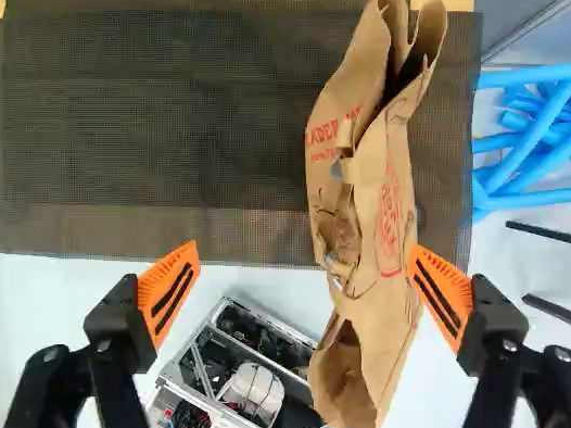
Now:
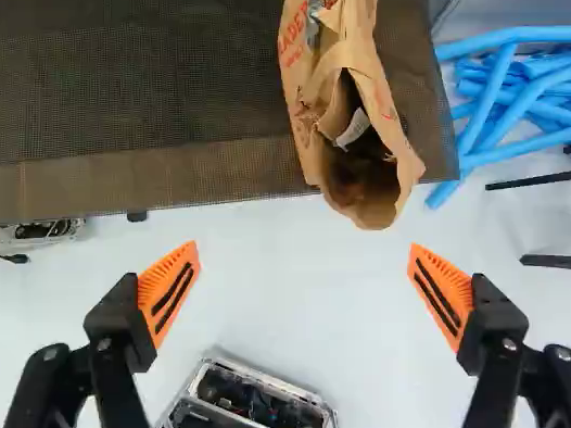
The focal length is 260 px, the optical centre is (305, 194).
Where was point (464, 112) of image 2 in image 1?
[502, 143]
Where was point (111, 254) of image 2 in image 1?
hidden
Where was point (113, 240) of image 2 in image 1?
hidden
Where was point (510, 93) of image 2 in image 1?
[559, 134]
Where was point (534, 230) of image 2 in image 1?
[544, 275]
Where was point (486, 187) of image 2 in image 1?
[507, 223]
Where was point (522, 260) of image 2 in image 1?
[524, 298]
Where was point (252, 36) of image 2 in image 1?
[283, 104]
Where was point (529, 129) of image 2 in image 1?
[569, 170]
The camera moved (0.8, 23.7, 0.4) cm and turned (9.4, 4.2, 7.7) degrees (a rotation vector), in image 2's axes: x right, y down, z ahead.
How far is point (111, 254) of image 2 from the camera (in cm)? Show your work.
Same point in image 1: hidden, so can't triangulate
Depth by eye ≈ 110.1 cm
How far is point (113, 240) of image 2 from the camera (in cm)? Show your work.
Same point in image 1: hidden, so can't triangulate
Depth by eye ≈ 110.7 cm
